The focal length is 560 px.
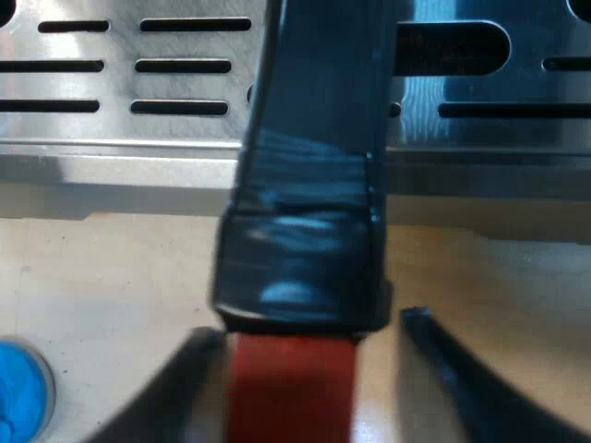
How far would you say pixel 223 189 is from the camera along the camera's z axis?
205 millimetres

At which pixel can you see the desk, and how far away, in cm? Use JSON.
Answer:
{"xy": [92, 268], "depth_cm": 26.2}

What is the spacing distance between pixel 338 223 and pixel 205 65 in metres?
0.134

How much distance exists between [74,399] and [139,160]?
0.121 meters

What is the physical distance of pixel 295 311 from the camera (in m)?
0.091

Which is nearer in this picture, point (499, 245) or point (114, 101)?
point (114, 101)

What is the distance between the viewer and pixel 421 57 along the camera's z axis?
0.650 ft

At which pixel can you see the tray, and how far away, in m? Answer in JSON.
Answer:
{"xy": [138, 111], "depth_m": 0.207}

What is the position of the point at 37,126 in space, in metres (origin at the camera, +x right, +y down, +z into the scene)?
(-0.099, -0.039, 0.212)

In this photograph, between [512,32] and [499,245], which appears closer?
[512,32]

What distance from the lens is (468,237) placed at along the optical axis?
0.238 metres

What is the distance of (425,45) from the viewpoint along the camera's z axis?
0.198 meters

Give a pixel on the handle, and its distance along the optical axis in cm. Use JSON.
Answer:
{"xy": [314, 185], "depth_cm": 9.4}

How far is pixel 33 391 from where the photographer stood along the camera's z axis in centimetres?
24.4

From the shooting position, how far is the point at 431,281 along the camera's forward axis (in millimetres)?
238

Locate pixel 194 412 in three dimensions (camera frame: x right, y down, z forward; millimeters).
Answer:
(-16, 27, 86)

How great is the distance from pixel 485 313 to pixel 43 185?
18.2 centimetres

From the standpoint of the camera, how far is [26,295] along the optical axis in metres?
0.265

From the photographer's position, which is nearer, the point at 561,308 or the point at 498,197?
the point at 498,197

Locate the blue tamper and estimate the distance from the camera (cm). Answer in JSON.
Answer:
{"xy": [18, 392], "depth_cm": 24.1}

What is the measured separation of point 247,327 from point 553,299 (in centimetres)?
17.5
